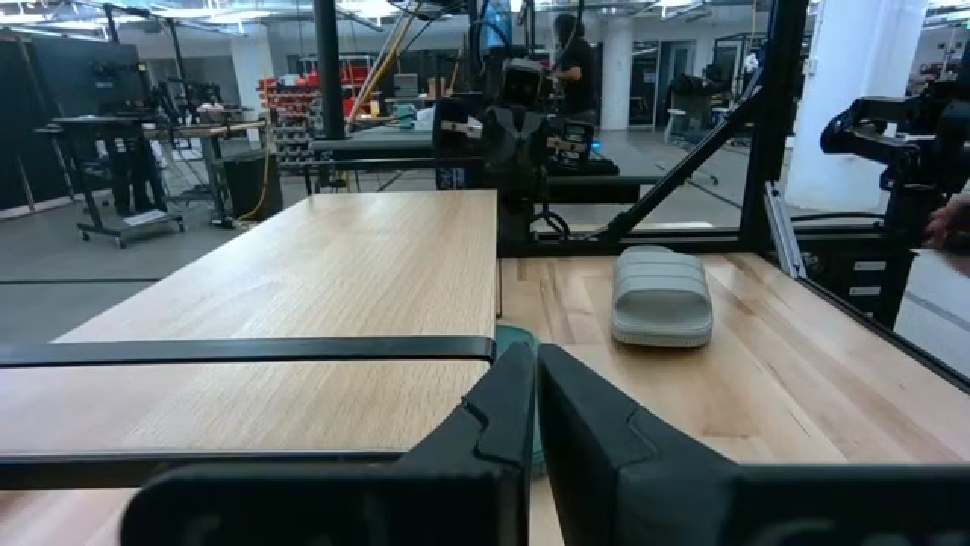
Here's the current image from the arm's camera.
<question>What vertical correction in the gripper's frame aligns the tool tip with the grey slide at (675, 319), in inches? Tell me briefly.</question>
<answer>You'd move 5.1 in down.</answer>
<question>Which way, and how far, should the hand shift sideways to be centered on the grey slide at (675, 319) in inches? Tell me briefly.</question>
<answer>Approximately 6.1 in to the right.</answer>
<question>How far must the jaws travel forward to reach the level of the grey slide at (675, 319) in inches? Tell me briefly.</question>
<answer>Roughly 12.0 in.</answer>
